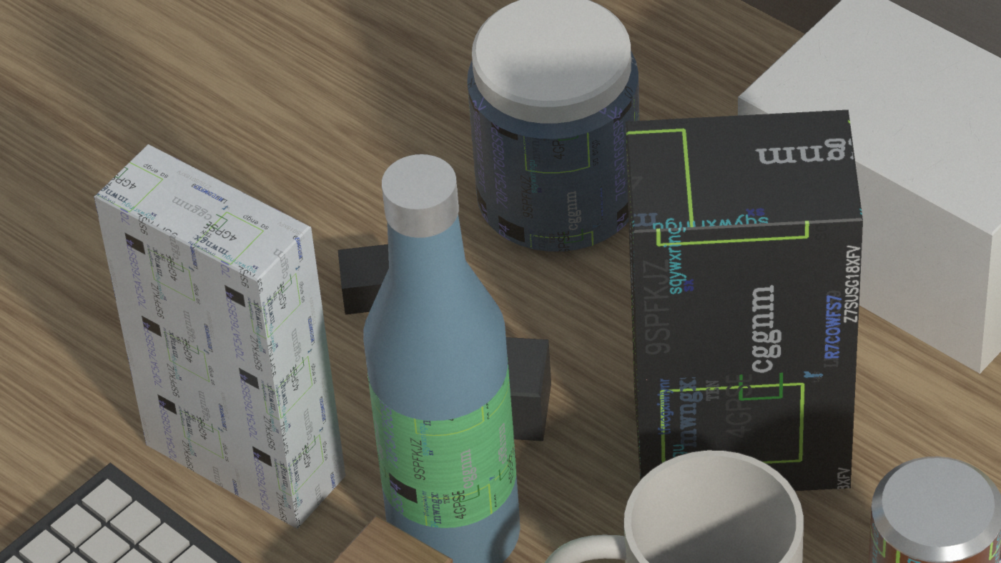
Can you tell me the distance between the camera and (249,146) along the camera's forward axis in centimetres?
167.8

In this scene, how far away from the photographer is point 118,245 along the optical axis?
1.442 meters

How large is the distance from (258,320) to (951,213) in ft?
1.045

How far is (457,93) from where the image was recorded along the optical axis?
1.695 meters

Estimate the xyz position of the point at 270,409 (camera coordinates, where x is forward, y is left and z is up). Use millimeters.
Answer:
(1457, 100, -56)

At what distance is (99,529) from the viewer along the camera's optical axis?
4.943 feet

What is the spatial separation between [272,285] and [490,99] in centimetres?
20.2

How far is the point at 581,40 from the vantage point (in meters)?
1.567

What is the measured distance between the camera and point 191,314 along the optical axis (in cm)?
144.3

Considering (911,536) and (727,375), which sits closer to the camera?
(911,536)

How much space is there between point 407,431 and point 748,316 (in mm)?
153

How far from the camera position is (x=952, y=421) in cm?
154.0

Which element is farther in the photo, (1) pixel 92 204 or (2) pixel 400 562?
(1) pixel 92 204

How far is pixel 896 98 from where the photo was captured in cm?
154.2

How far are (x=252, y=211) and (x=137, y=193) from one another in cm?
5.1

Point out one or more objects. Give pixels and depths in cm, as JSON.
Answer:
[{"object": "jar", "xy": [552, 122], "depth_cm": 155.1}, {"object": "box", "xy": [746, 290], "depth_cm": 141.2}]

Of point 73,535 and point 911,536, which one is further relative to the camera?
point 73,535

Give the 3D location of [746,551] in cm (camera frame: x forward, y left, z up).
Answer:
(147.6, -10.8, -11.9)
